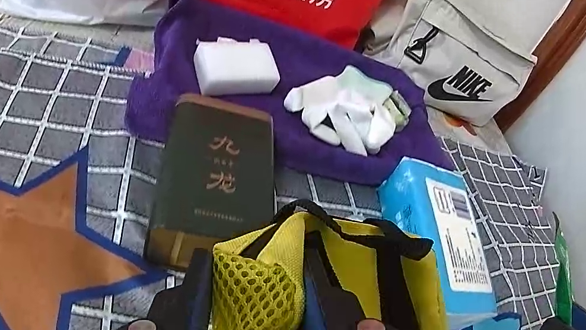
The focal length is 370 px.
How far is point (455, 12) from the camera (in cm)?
44.3
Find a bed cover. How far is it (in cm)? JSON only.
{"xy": [15, 96], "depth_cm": 28.4}
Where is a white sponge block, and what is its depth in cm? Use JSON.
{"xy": [229, 66], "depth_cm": 35.0}
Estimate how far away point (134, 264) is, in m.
0.24
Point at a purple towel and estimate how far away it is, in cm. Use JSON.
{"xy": [305, 59], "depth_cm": 45.8}
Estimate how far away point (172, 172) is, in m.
0.23
